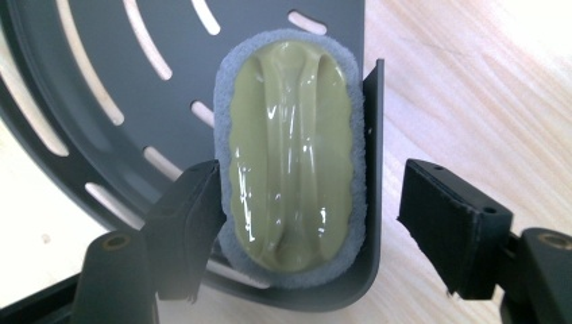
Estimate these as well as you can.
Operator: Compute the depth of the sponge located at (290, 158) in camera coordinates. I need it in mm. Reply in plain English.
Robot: I'd say 134mm.
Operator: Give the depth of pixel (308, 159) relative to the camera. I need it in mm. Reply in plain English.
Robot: Depth: 135mm.
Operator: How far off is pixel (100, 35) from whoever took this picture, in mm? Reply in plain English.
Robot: Around 179mm.
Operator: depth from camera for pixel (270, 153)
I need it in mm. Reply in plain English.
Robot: It's 134mm away.
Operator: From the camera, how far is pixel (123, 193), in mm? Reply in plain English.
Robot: It's roughly 177mm from the lens.
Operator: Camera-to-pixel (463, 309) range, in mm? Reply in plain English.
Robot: Its depth is about 178mm.
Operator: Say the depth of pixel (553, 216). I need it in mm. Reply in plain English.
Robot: It's about 176mm away.
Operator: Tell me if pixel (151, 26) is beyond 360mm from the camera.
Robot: no
